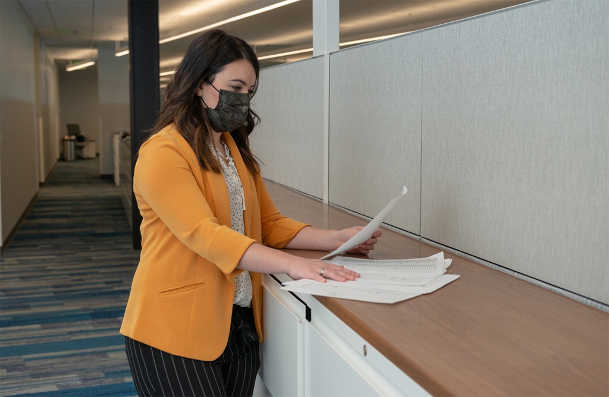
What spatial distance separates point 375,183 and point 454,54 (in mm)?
673

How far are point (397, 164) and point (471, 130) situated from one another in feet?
1.53

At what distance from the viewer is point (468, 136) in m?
1.64

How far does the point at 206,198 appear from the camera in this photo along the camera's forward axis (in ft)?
4.71

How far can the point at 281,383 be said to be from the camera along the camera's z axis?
1.63 metres

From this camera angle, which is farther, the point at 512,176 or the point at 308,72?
the point at 308,72

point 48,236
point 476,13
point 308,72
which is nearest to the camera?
point 476,13

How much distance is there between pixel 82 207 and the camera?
8539 millimetres

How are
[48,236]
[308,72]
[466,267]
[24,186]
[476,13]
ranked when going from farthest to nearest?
[24,186]
[48,236]
[308,72]
[476,13]
[466,267]

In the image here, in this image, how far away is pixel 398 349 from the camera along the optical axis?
3.25ft

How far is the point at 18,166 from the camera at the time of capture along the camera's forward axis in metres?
7.22

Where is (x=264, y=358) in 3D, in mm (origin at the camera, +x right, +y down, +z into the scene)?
(-119, 484, 1772)

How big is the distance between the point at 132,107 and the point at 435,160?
4.28m

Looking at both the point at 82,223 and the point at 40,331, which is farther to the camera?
the point at 82,223

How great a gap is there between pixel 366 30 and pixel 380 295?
1.80 m

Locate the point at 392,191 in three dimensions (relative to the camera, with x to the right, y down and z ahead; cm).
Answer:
(32, -2, 212)

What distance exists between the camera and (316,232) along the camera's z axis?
1.75 metres

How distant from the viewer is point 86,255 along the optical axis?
224 inches

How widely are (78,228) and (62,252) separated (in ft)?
4.29

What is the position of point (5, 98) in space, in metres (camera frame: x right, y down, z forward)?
(-3.22, -1.07, 6.30)

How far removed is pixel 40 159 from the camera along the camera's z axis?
1095 centimetres

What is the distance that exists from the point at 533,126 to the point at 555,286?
0.37 m
